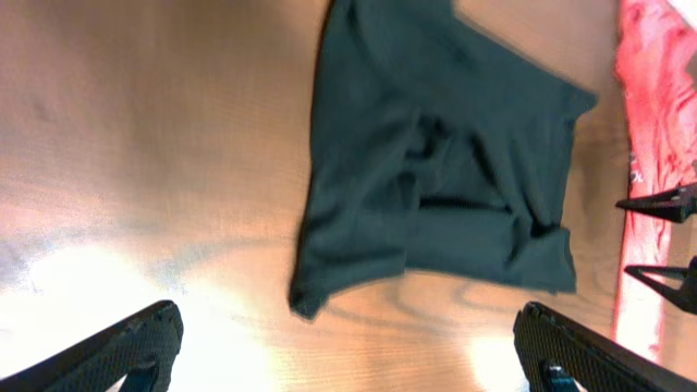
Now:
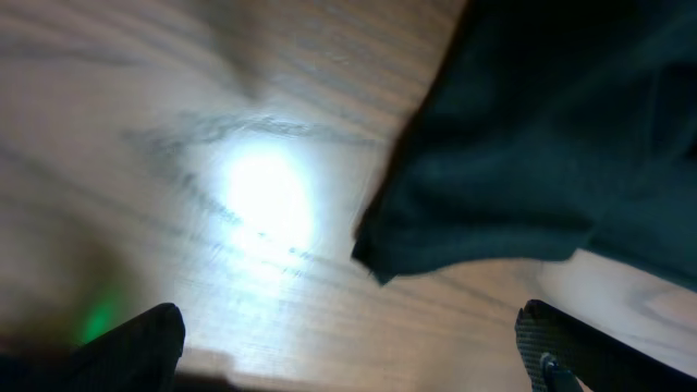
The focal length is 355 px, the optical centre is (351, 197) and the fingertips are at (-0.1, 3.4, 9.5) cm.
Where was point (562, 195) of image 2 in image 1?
[383, 239]
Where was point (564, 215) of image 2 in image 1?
[390, 250]
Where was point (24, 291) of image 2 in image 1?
out of view
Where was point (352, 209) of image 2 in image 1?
[283, 282]
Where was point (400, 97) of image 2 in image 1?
[293, 211]
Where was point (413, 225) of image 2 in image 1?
[318, 270]
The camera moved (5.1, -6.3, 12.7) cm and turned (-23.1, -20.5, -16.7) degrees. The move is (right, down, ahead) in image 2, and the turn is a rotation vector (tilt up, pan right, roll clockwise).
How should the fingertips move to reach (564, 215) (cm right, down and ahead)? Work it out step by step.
Same point in image 1: (390, 250)
Lens distortion: small
Without the rotation = (390, 250) rotated by (23.1, 20.5, 16.7) degrees = (534, 134)
Disparity in y = 134 - 215 = -81 px
Pixels from centre = 134 - 197 = -63 px
Depth = (focal length * move down - pixels from centre * move ahead) / disparity = (355 * (-6.3) - (-63) * 12.7) / (-81) = (-2236.5 - (-800.1)) / (-81) = -1436.4 / (-81) = 17.7 cm
Right of the camera = (x - centre x) * depth / focal length = (564 - 351) * 17.7 / 355 = 10.6 cm
Down from the camera = (y - centre y) * depth / focal length = (215 - 197) * 17.7 / 355 = 0.9 cm
Offset = (right, down, depth) - fingertips = (10.6, 0.9, 17.7) - (-0.1, 3.4, 9.5) = (10.7, -2.5, 8.2) cm
Between the fingers? no
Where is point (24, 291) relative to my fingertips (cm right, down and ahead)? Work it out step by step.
Same point in image 1: out of view, so can't triangulate
Estimated depth: about 18.1 cm
Right of the camera: about -16.9 cm
Down from the camera: about 4.9 cm
Offset = (right, down, depth) - fingertips = (-16.9, 4.9, 18.1) - (-0.1, 3.4, 9.5) = (-16.8, 1.5, 8.6) cm
Between the fingers? no
